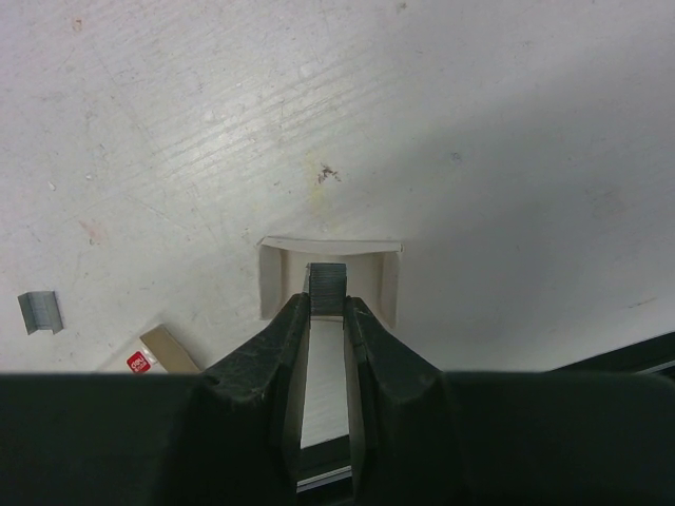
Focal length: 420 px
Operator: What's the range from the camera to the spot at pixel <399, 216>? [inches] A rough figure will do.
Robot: The spot at pixel <399, 216> sits about 6 inches away.
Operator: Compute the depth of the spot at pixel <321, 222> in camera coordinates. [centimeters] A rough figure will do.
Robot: The camera is 16 centimeters from the spot at pixel <321, 222>.
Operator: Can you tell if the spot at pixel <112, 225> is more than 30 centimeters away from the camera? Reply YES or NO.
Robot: NO
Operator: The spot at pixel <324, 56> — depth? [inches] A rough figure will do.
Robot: Approximately 6 inches.
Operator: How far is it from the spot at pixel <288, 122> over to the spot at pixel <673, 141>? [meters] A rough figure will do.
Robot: Roughly 0.13 meters.
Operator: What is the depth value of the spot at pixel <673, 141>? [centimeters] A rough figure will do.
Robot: I'd estimate 14 centimeters.
